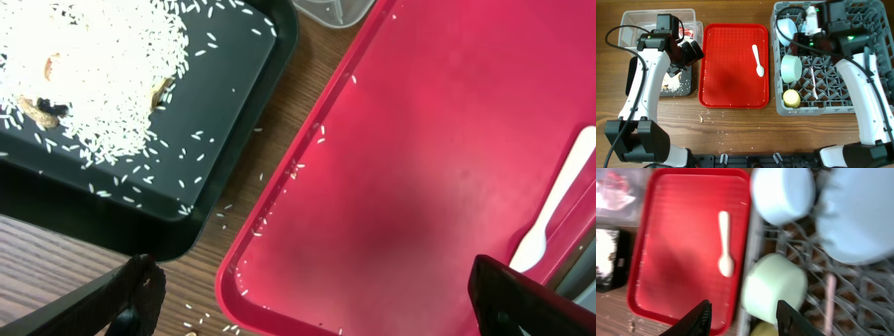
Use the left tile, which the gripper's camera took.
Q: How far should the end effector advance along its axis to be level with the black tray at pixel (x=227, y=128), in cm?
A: Approximately 14.6 centimeters.
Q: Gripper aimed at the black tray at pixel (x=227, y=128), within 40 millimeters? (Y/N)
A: N.
